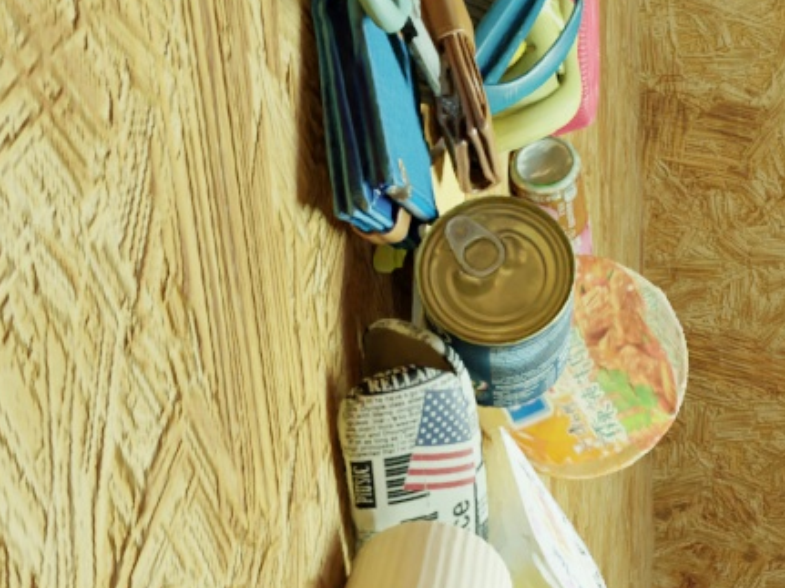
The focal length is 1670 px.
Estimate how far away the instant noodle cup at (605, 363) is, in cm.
116.2
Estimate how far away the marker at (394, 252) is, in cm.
89.1
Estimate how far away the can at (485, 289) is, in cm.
82.8
